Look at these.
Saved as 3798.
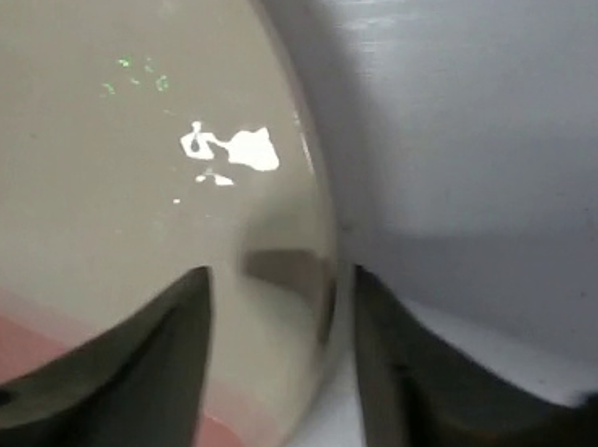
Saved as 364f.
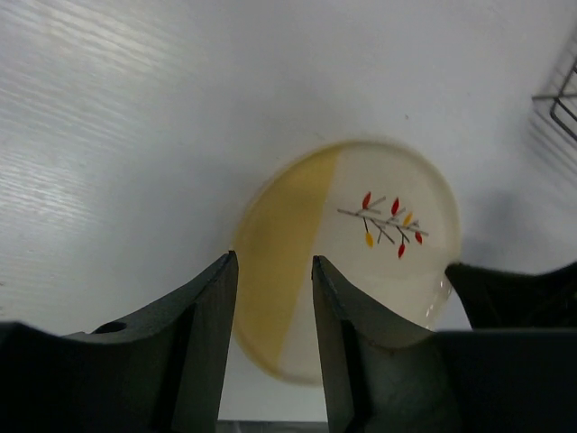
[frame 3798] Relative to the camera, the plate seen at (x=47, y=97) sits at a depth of 16.4 cm.
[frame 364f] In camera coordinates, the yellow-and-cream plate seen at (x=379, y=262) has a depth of 30.4 cm.
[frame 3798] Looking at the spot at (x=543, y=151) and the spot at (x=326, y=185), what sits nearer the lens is the spot at (x=543, y=151).
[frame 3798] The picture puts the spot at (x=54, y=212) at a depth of 18.1 cm.
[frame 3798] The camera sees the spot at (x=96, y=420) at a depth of 7.0 cm.
